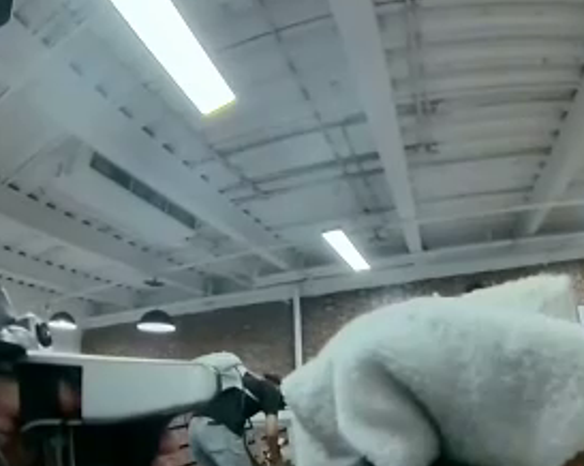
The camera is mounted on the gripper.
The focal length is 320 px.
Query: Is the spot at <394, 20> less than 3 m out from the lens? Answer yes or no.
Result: Yes
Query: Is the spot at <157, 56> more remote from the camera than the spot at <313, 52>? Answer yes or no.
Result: No
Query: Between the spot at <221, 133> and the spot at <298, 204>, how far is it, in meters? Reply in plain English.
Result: That's roughly 1.38 m.
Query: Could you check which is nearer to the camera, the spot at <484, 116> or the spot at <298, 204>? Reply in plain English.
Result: the spot at <484, 116>
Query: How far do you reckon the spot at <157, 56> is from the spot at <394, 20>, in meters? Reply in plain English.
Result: That's roughly 1.34 m.
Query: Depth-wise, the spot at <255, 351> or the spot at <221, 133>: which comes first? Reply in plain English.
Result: I'd say the spot at <221, 133>.
